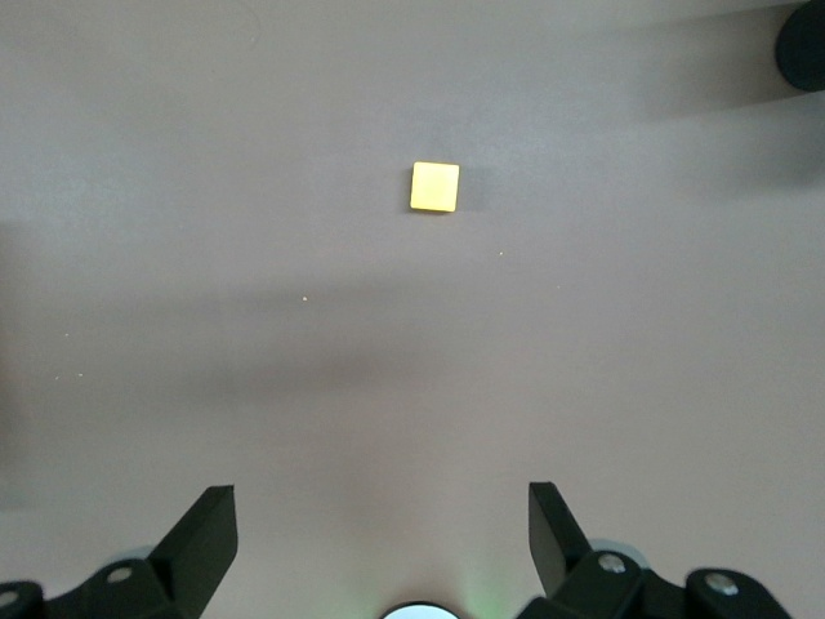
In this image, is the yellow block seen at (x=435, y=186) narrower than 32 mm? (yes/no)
No
